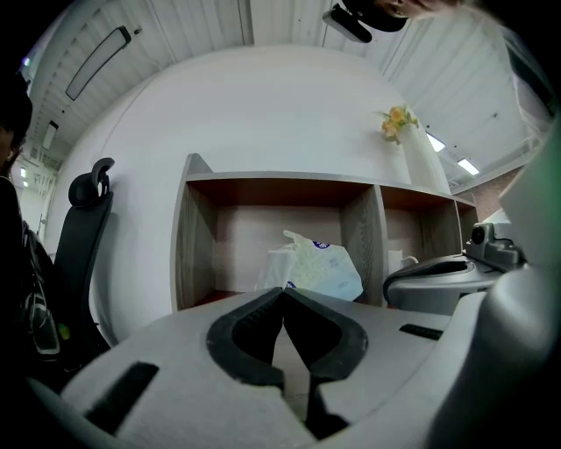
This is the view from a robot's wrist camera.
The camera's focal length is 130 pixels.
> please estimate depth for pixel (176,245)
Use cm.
15.9 cm.
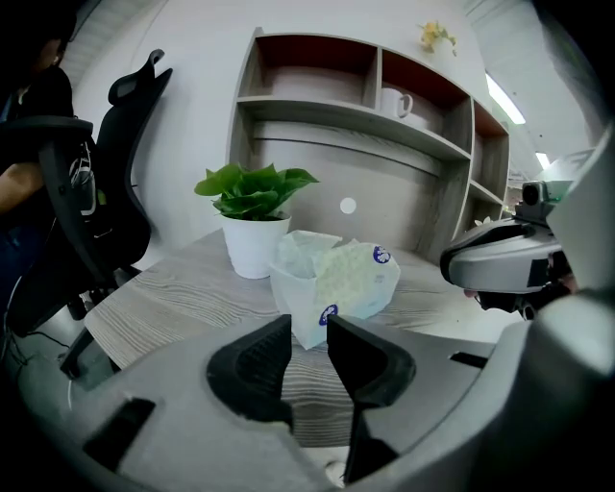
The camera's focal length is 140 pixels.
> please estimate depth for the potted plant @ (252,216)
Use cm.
19.4 cm.
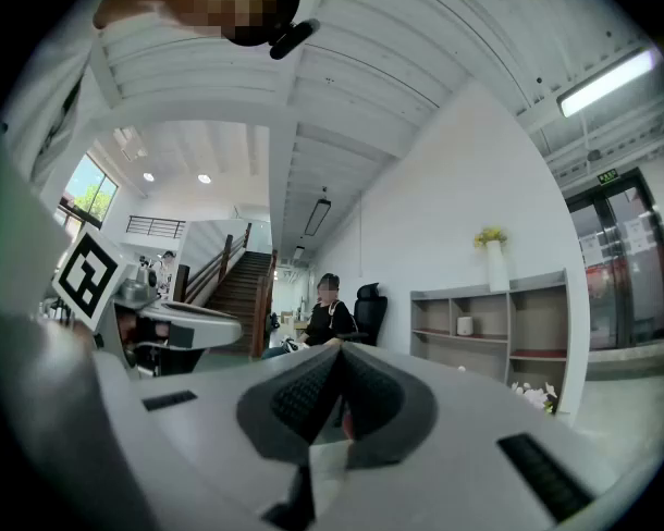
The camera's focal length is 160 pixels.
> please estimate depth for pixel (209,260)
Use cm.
342.0 cm.
